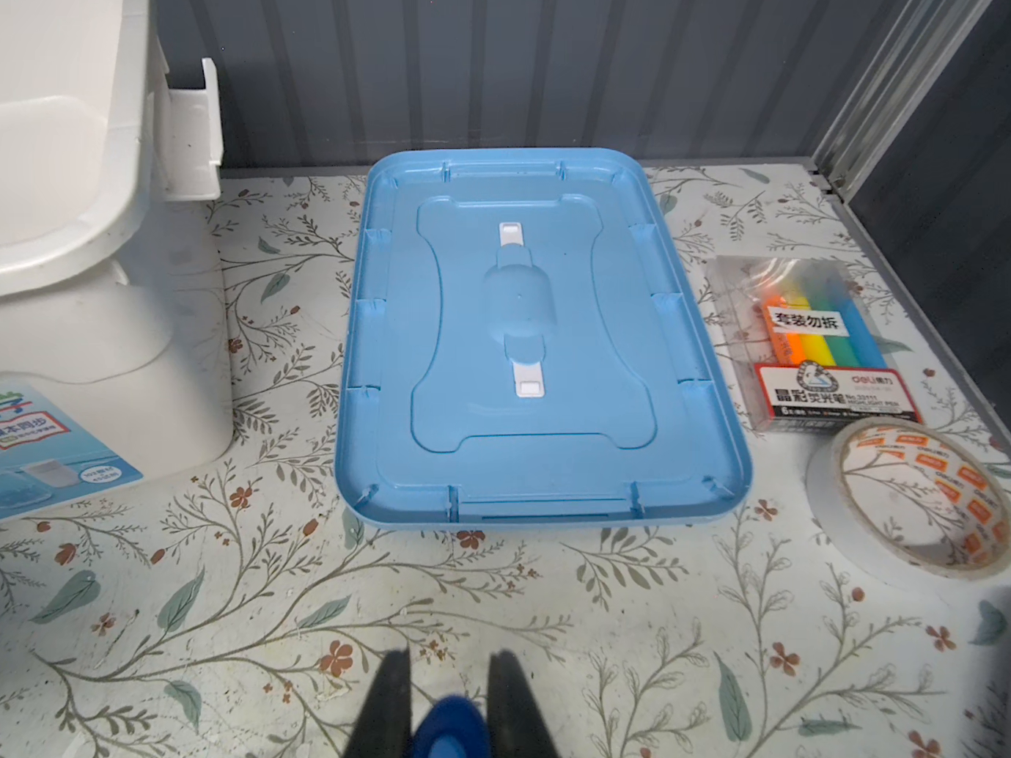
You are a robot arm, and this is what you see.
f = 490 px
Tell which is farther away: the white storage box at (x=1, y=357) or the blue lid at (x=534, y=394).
the blue lid
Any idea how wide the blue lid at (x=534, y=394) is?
approximately 0.250 m
